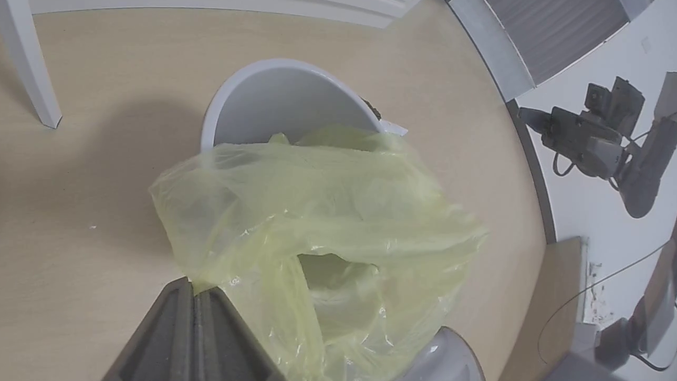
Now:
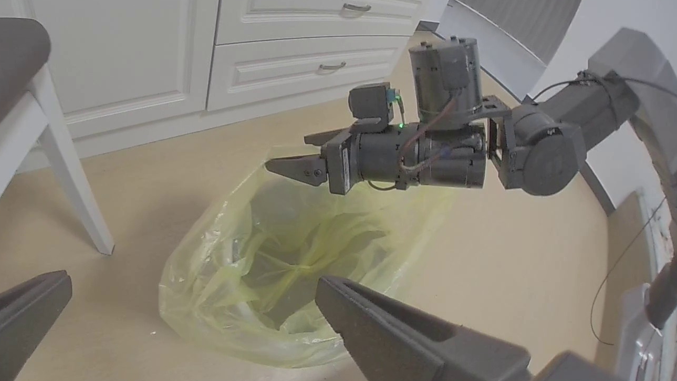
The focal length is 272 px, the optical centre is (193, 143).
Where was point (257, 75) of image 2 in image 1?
out of view
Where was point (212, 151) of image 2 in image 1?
[197, 32]
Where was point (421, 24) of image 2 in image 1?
out of view
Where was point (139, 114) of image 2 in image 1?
out of view
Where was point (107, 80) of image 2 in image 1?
out of view
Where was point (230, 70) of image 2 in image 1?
out of view
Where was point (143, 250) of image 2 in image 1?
[95, 127]
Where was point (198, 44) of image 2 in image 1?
out of view
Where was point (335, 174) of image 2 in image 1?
moved
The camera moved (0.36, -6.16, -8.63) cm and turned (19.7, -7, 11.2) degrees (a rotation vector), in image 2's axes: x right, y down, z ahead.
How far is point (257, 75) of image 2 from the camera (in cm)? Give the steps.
In image 1: out of view, so can't triangulate
Depth by eye: about 65.3 cm
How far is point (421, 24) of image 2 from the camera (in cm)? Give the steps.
In image 1: out of view, so can't triangulate
Depth by eye: about 165.1 cm
